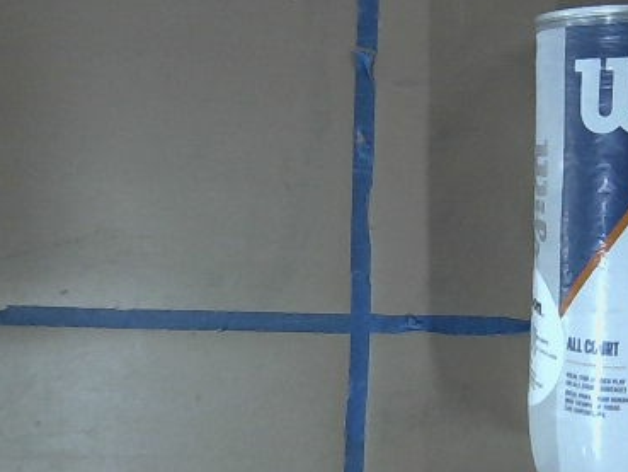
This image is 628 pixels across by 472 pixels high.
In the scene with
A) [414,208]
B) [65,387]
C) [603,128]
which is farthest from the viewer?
[65,387]

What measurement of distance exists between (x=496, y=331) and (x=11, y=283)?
24.3 cm

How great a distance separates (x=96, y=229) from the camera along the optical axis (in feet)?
1.323

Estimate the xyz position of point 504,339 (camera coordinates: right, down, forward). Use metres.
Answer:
(0.098, 0.054, 0.397)

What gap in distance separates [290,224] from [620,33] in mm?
179

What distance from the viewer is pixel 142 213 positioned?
1.314 feet

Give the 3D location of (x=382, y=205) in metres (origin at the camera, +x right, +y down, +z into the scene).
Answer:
(0.034, -0.015, 0.391)

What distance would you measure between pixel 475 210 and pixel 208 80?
0.144 meters

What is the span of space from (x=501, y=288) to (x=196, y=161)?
164 millimetres

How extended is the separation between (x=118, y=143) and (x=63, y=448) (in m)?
0.160

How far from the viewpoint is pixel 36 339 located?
16.30 inches

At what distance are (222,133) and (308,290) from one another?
0.088 meters

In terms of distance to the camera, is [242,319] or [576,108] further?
[242,319]

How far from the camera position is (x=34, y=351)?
0.415 m

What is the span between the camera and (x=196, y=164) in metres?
0.395

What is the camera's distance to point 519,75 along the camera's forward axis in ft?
1.236

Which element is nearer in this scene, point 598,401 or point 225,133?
point 598,401

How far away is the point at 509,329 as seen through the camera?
0.396 meters

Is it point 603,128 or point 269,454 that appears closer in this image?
point 603,128

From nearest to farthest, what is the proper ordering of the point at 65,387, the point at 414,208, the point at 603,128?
the point at 603,128 < the point at 414,208 < the point at 65,387

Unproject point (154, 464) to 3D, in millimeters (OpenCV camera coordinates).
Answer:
(-82, 118, 419)

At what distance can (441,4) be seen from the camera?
0.375m

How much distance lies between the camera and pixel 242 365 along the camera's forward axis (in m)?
0.408
